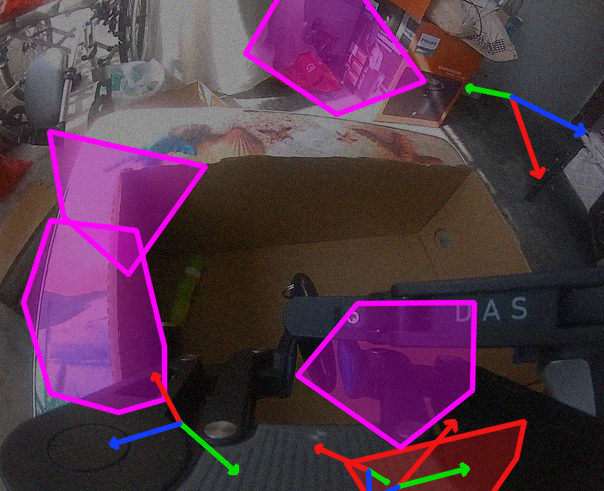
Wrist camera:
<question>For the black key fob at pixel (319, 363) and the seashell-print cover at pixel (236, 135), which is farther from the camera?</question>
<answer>The seashell-print cover</answer>
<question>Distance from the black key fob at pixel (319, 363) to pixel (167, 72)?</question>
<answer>121 cm</answer>
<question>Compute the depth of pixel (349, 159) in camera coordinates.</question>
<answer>25 cm</answer>
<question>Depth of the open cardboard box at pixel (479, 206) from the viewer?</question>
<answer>28 cm</answer>
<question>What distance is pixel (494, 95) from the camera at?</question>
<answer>204 cm</answer>
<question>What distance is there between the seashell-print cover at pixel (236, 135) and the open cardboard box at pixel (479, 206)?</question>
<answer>30 cm</answer>
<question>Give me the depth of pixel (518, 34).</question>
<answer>157 cm</answer>
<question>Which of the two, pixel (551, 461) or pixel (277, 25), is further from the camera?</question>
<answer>Pixel (277, 25)</answer>
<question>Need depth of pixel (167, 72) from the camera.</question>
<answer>100 cm</answer>
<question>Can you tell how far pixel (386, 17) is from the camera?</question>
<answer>109 cm</answer>
